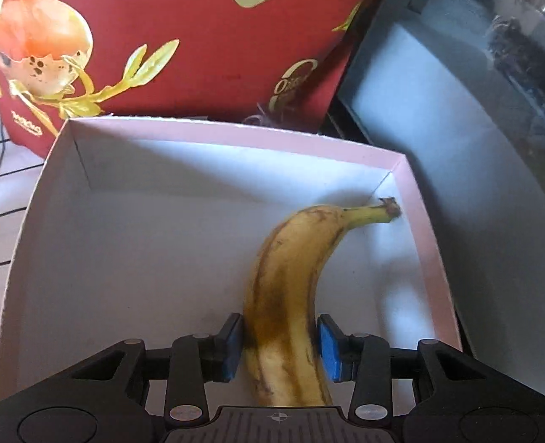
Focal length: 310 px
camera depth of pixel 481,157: 0.138 m
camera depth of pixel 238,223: 0.190 m
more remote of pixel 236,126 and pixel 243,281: Pixel 243,281
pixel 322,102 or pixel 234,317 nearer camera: Pixel 234,317
